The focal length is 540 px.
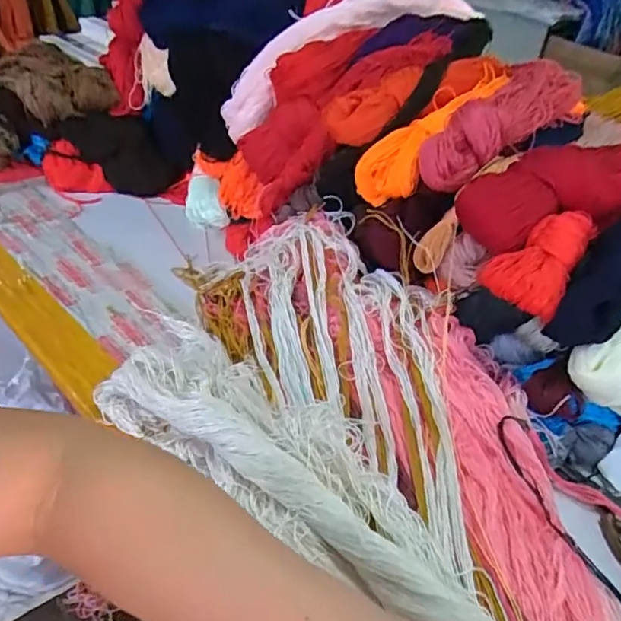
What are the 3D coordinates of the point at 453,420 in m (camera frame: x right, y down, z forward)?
(0.145, 0.112, 0.542)

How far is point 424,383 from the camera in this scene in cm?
56.8

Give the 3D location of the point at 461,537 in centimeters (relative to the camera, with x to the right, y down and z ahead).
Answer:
(11.9, 17.9, 41.6)

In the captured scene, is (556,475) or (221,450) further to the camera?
(556,475)

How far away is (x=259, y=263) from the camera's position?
73.1cm

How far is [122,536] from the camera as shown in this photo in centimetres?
28.3

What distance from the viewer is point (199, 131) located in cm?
102.5

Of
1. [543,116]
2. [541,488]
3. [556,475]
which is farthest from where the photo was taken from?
[543,116]

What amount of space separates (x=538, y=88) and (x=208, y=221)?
1.704 feet

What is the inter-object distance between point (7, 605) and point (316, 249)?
0.880 metres

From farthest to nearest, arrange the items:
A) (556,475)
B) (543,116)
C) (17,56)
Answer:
1. (17,56)
2. (543,116)
3. (556,475)

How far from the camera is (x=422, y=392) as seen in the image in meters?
0.559

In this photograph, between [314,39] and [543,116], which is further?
[314,39]

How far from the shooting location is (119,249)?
85.6cm

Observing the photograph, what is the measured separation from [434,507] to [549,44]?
2.254 meters

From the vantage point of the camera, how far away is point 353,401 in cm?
55.1

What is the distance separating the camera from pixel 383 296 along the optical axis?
635mm

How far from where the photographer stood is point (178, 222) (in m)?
0.917

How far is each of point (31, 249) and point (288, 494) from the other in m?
0.571

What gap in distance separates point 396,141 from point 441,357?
0.823 feet

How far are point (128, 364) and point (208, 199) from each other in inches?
16.83

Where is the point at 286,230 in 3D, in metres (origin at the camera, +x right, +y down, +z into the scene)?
(-0.031, -0.104, 0.719)

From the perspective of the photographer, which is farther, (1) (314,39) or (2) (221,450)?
(1) (314,39)
